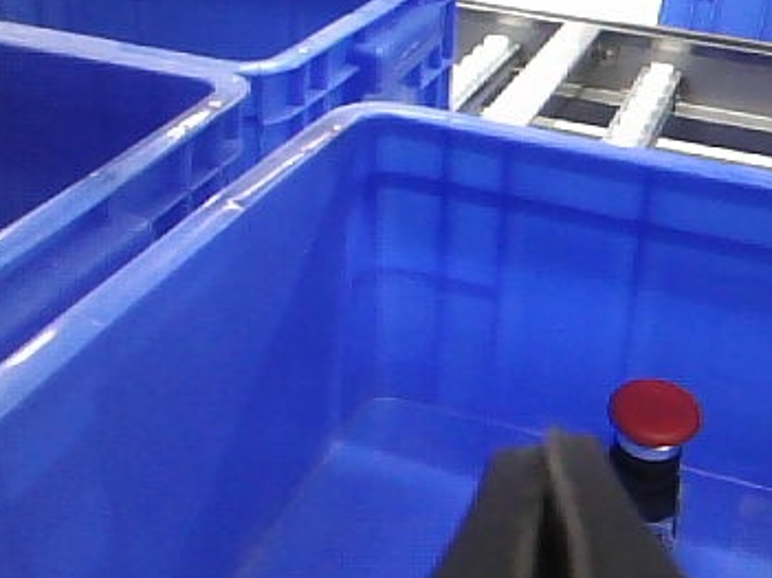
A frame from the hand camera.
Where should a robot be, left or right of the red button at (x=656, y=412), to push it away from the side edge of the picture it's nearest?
Right
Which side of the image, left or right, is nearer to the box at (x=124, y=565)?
Left
